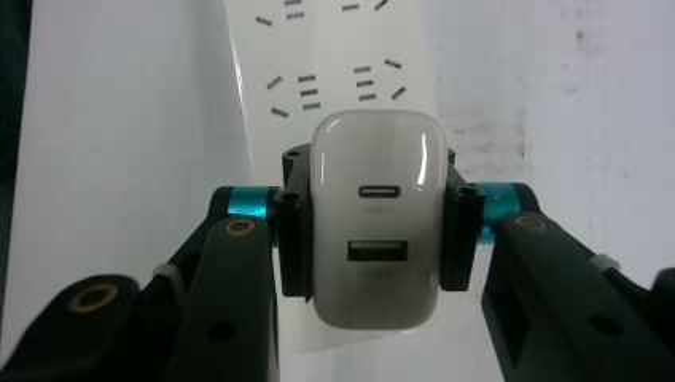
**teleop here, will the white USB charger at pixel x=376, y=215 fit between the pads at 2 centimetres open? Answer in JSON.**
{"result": false}

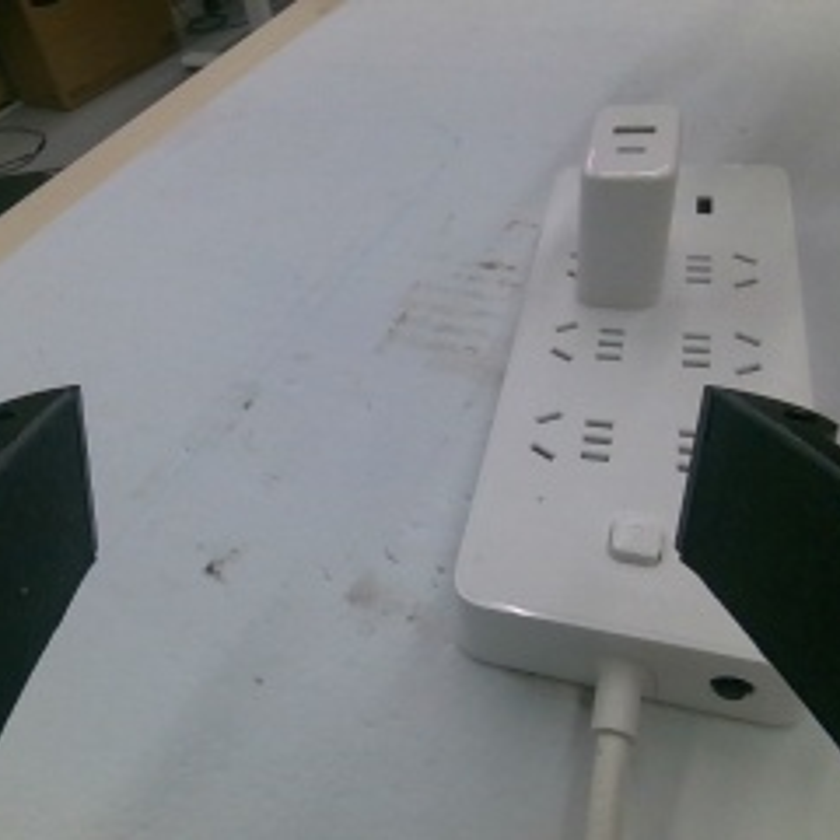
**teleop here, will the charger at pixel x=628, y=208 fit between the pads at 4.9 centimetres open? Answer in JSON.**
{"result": true}

